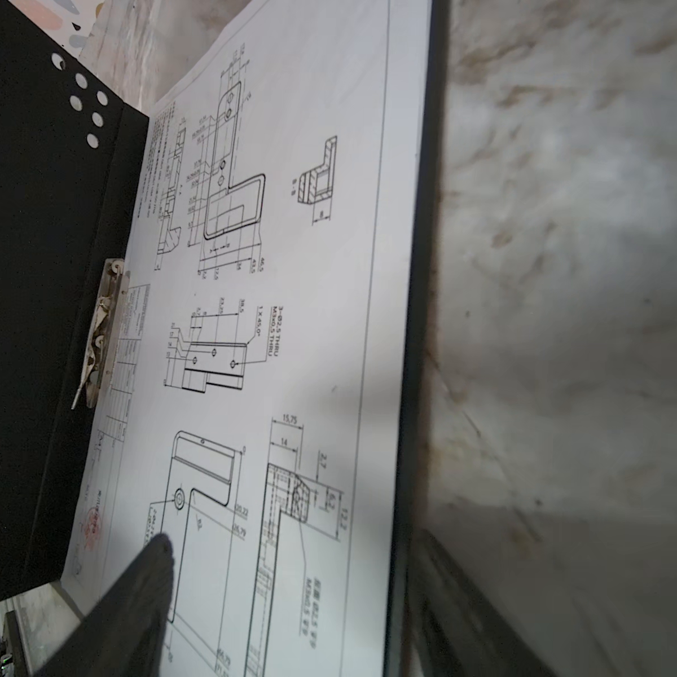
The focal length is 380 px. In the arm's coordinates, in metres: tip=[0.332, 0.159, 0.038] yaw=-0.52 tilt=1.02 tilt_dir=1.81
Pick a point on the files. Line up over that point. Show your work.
Files: pixel (287, 294)
Spot straight below the gripper: (349, 532)
Gap right in the picture: about -0.024 m
Gap up in the picture: about 0.073 m
Picture right, in the arm's axes = (cos(yaw), sin(yaw)) = (cos(-0.52), sin(-0.52)) = (0.868, -0.497)
Picture up, in the arm's axes = (-sin(yaw), cos(yaw)) = (0.497, 0.868)
Move = gap right * picture right + gap up * picture up = -0.024 * (0.868, -0.497) + 0.073 * (0.497, 0.868) = (0.015, 0.075) m
Target = tip + move = (0.332, 0.159) + (0.015, 0.075) = (0.347, 0.234) m
Distance to move = sqrt(0.015^2 + 0.075^2) = 0.076 m
Lined up to begin with (within 0.02 m)? 0.076 >= 0.02, so no
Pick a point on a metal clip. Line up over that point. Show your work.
Metal clip: pixel (101, 328)
Spot straight below the gripper: (349, 532)
Gap right in the picture: about -0.199 m
Gap up in the picture: about 0.088 m
Picture right, in the arm's axes = (cos(yaw), sin(yaw)) = (cos(-0.52), sin(-0.52)) = (0.868, -0.497)
Picture up, in the arm's axes = (-sin(yaw), cos(yaw)) = (0.497, 0.868)
Move = gap right * picture right + gap up * picture up = -0.199 * (0.868, -0.497) + 0.088 * (0.497, 0.868) = (-0.129, 0.175) m
Target = tip + move = (0.332, 0.159) + (-0.129, 0.175) = (0.203, 0.334) m
Distance to move = sqrt((-0.129)^2 + 0.175^2) = 0.217 m
Lined up to begin with (within 0.02 m)? 0.217 >= 0.02, so no
